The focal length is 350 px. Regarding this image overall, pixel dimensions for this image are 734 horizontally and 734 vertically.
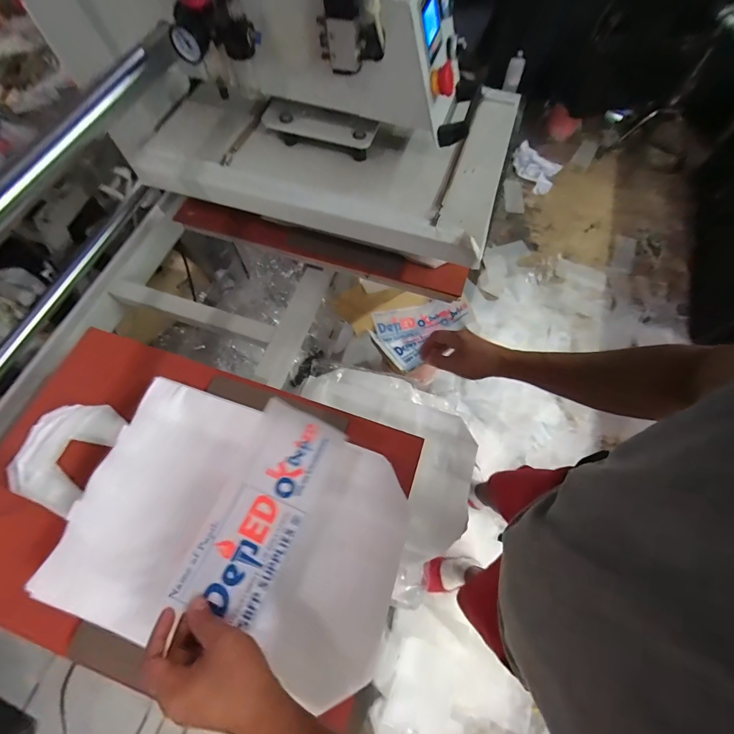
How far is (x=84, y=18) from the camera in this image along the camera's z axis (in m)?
0.54

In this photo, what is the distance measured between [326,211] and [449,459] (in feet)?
1.80

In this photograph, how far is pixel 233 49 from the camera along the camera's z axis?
0.45 m

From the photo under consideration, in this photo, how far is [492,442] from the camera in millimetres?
1468

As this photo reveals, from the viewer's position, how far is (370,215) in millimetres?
544

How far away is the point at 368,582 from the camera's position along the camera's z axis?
0.44m

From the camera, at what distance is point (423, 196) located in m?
0.61

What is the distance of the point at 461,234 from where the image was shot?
531mm

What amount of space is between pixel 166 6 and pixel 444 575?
4.887 feet

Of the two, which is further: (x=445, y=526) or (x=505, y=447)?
(x=505, y=447)

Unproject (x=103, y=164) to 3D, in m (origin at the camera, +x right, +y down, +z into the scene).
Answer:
(-0.672, -0.516, 0.888)

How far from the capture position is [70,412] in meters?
0.54

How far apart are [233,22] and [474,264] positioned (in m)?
0.44

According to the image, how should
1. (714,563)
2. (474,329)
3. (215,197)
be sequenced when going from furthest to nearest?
1. (474,329)
2. (215,197)
3. (714,563)

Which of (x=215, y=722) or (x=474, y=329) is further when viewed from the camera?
(x=474, y=329)

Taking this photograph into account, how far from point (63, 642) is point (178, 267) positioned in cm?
126.8

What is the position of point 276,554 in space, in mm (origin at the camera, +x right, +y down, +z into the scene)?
(-105, 218, 404)

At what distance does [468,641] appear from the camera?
1.13 m

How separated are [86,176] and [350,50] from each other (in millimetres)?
804

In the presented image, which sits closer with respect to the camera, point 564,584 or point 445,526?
point 564,584

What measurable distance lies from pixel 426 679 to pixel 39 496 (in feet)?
4.08

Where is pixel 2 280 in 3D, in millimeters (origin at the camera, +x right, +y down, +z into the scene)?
(-1373, -326, 1309)

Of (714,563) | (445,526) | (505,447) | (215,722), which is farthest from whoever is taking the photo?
(505,447)
